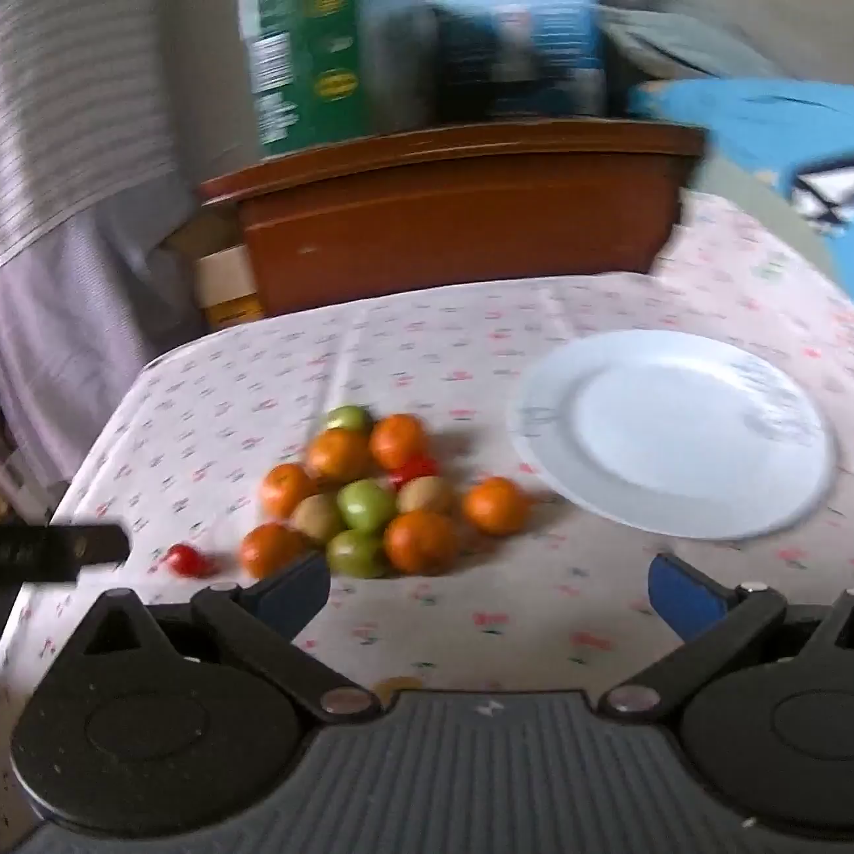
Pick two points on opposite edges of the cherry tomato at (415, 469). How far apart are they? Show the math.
True span: about 2.8 cm
Opposite edges: (389, 479), (435, 462)
Apparent span = sqrt((435 - 389)^2 + (479 - 462)^2) = 49 px
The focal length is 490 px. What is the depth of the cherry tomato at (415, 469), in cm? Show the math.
Depth = focal length * true span / apparent span = 490 * 2.8 / 49 = 28.0 cm
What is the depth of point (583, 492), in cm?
24.9
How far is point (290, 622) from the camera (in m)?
0.10
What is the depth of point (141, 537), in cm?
25.4
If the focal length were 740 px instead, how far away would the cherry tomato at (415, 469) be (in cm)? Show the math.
Depth = focal length * true span / apparent span = 740 * 2.8 / 49 = 42.3 cm
